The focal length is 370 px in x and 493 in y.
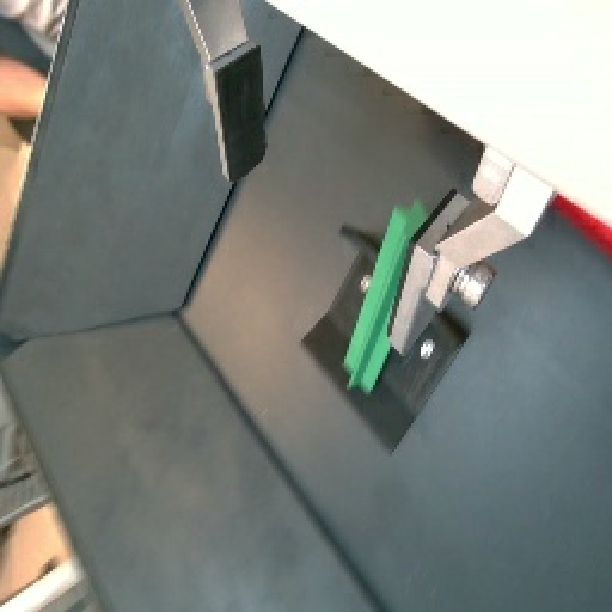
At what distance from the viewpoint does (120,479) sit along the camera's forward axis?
0.426 m

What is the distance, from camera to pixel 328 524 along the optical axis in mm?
417

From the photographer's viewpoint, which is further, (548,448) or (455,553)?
(455,553)

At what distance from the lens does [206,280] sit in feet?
1.616

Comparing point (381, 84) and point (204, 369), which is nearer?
point (381, 84)

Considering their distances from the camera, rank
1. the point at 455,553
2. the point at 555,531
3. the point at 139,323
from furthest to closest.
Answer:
the point at 139,323 → the point at 455,553 → the point at 555,531

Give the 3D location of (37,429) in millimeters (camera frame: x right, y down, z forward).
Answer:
(-317, 112, 447)

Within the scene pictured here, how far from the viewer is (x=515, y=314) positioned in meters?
0.322

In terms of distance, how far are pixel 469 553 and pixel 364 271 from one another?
0.223 m

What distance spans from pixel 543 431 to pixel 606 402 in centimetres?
4.7

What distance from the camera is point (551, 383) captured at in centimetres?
31.0

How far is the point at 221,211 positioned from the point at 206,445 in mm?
218

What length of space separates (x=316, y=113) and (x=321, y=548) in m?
0.356

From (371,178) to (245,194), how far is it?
6.32 inches

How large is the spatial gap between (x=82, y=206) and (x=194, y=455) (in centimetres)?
26.2

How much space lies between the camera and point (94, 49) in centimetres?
39.0

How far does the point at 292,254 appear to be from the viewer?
428mm

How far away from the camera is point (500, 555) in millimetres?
333

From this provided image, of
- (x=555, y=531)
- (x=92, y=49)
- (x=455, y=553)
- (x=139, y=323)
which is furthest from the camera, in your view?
(x=139, y=323)

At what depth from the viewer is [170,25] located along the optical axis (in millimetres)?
389

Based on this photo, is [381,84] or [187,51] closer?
[381,84]

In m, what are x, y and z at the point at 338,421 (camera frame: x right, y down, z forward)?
(0.043, 0.095, 0.407)

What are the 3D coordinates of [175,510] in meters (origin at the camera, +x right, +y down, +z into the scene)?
(-0.138, 0.172, 0.414)
